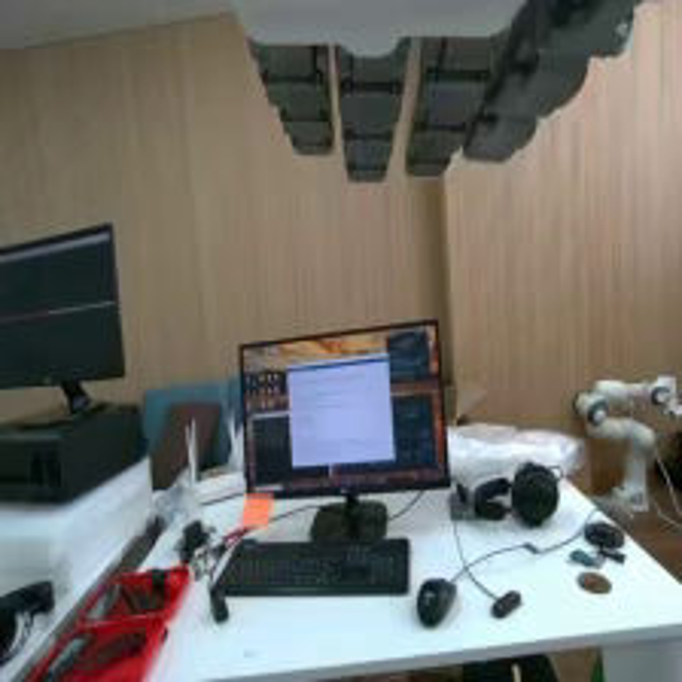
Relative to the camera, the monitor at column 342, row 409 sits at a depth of 1.06 metres.
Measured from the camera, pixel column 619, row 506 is 2.42 metres away.
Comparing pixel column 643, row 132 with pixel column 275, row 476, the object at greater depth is pixel column 643, row 132.
